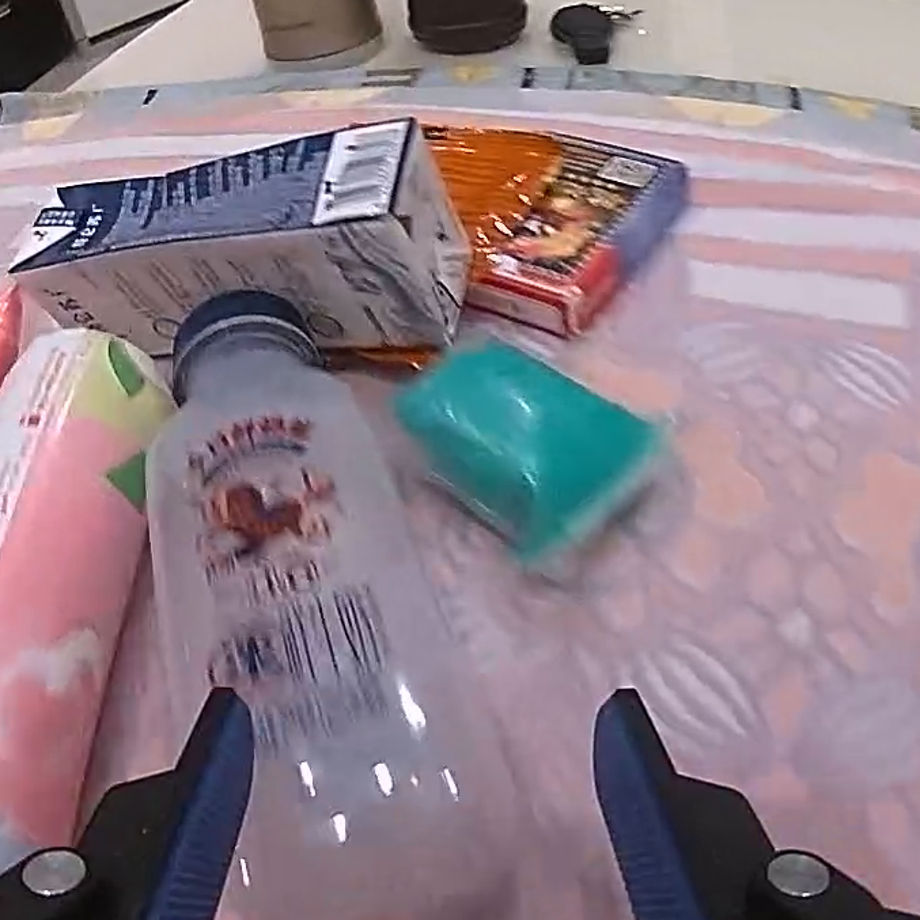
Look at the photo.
Want the blue milk carton at pixel x=243, y=242 farther from the image centre? Push it from which side, left or right?
right
To push the blue milk carton at pixel x=243, y=242 off the farther of the photo's left and right edges, which side of it do I poke, right or left?
left
